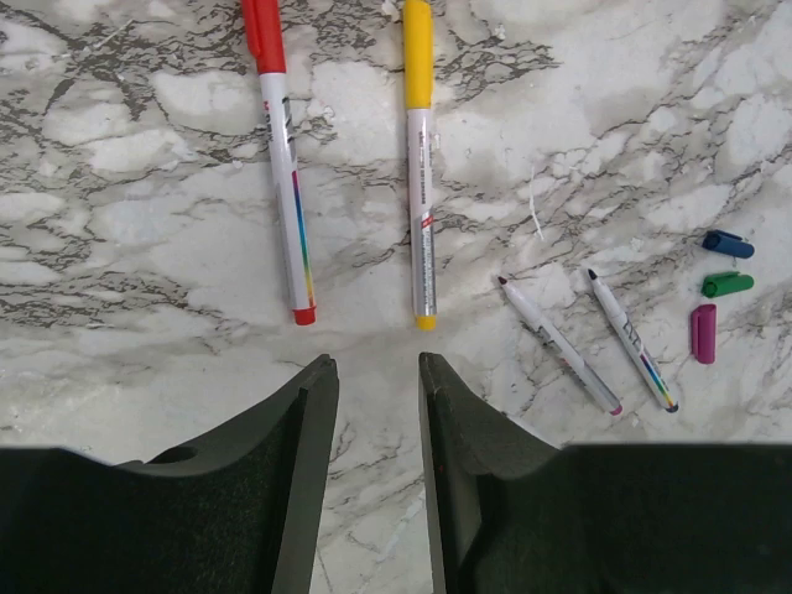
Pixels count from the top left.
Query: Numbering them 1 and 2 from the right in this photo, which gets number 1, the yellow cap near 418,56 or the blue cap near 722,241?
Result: The blue cap.
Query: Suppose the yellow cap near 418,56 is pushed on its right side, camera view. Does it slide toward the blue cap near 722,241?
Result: No.
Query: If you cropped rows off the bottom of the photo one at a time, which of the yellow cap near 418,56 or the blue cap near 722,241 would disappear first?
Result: The blue cap.
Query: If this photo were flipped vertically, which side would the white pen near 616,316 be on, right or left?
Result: Right.
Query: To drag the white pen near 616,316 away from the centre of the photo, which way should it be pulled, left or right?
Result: Right.
